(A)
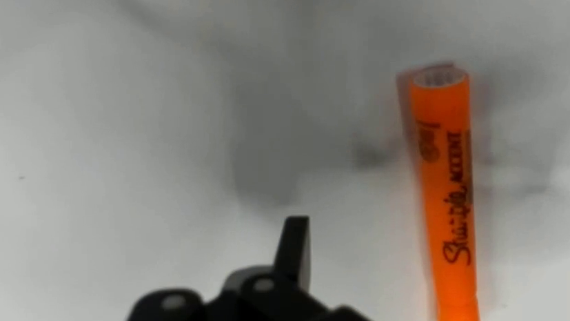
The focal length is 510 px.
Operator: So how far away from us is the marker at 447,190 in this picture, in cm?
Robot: It's 15.9 cm away.
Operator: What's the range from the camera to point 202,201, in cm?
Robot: Estimated at 18.3 cm.
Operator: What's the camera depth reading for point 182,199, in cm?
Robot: Around 18.3 cm.
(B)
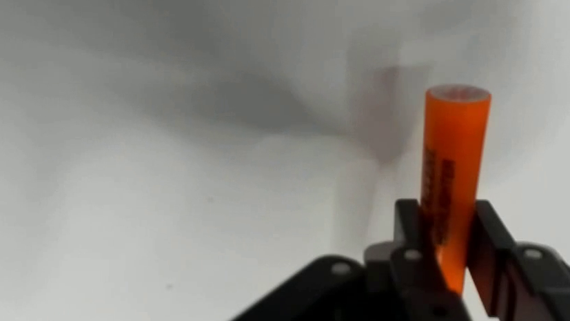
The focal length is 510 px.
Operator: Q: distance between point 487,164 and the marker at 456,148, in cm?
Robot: I get 7.9 cm.
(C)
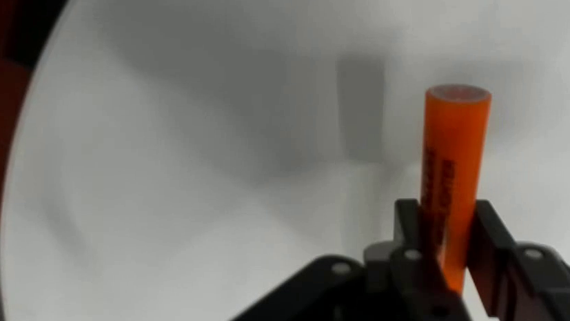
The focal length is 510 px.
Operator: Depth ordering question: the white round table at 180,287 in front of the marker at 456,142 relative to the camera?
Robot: No
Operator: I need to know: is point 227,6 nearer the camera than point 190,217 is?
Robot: Yes
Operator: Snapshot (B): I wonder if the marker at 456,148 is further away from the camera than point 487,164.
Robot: No
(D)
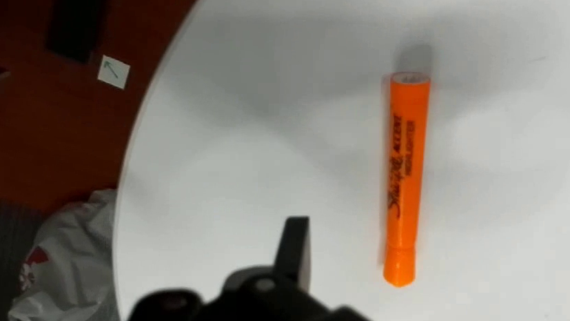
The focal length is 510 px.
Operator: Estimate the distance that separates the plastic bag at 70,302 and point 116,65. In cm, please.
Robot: 42.3 cm
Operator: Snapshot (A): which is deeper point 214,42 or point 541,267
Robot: It's point 541,267.
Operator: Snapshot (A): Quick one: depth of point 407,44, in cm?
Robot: Close to 15.3 cm.
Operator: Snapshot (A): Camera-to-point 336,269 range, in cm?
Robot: I'd say 19.6 cm.
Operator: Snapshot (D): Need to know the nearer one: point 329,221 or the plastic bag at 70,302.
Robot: I'd say point 329,221.
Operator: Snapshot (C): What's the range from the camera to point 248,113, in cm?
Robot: Roughly 21.6 cm from the viewpoint.
